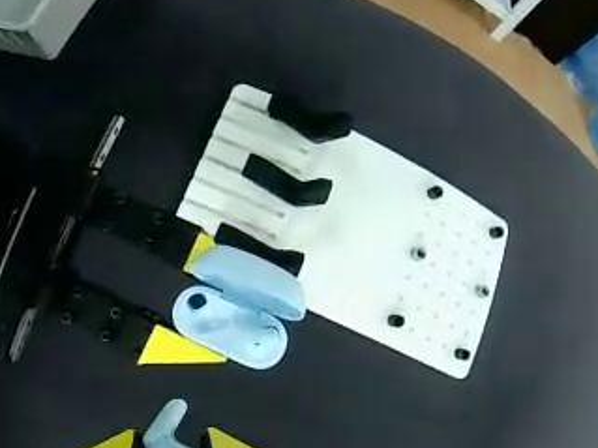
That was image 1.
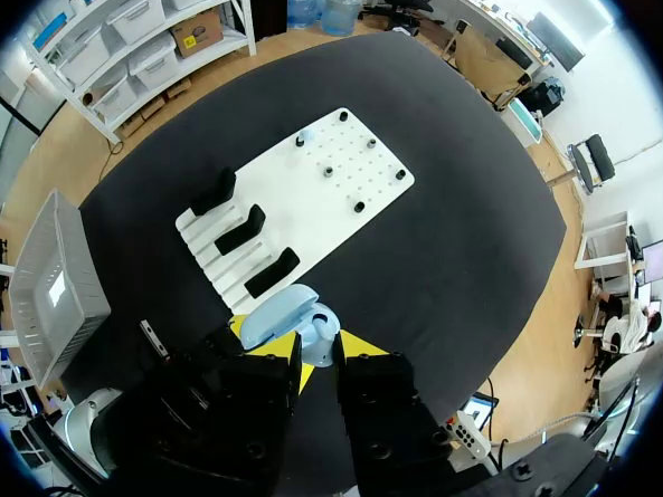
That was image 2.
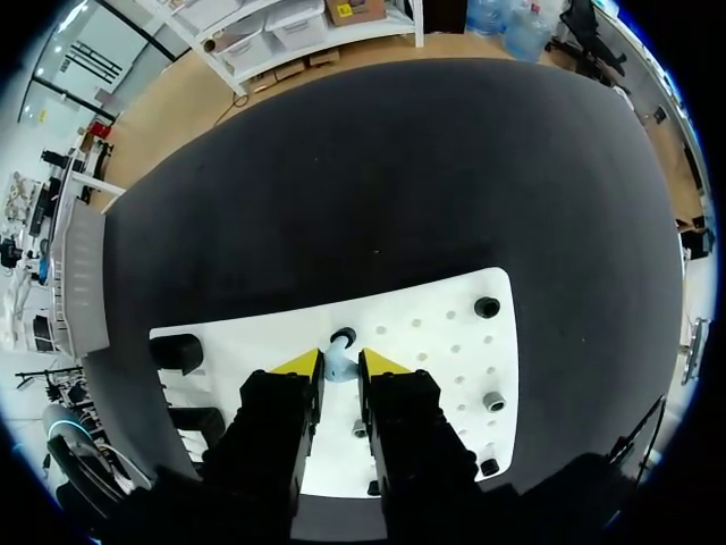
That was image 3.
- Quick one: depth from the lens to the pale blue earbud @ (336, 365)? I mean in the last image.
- about 92 mm
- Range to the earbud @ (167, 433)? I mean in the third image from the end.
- about 96 mm
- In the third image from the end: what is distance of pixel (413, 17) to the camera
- about 1404 mm
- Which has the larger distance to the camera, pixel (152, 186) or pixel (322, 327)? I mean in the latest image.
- pixel (152, 186)
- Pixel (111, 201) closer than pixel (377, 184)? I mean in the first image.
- yes
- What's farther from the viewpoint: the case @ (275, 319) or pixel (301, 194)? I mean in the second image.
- pixel (301, 194)
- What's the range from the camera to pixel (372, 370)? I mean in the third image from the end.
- about 319 mm
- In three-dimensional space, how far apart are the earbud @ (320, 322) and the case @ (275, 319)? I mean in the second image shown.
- about 24 mm
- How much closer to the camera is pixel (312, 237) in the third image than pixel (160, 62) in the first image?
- 188 mm
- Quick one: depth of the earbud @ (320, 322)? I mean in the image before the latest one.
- about 124 mm
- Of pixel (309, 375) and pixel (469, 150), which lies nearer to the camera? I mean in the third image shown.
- pixel (309, 375)
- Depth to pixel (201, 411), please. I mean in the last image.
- about 136 mm
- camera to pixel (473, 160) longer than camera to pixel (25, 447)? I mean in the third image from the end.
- yes
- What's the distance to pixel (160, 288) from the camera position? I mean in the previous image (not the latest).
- about 251 mm
